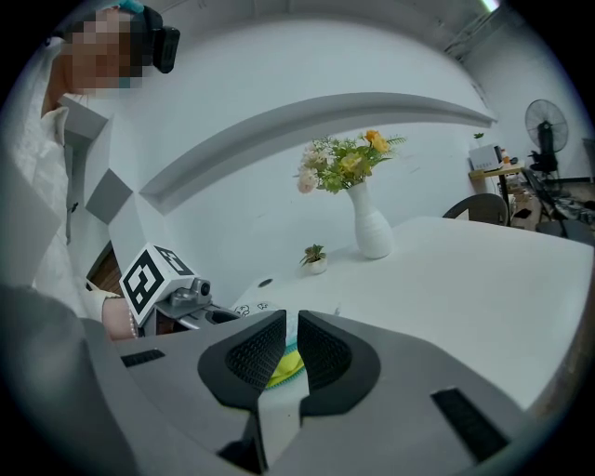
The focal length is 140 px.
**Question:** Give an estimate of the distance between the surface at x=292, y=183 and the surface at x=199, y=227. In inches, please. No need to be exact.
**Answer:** It's about 23 in.

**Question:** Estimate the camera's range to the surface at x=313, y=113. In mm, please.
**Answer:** The camera is 640 mm from the surface at x=313, y=113.

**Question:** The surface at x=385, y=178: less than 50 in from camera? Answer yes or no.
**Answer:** yes

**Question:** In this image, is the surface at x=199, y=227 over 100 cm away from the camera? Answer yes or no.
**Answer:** no

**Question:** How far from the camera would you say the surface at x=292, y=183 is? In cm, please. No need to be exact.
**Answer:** Maybe 71 cm.

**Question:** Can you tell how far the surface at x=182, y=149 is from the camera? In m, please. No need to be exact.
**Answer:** Depth: 0.51 m.

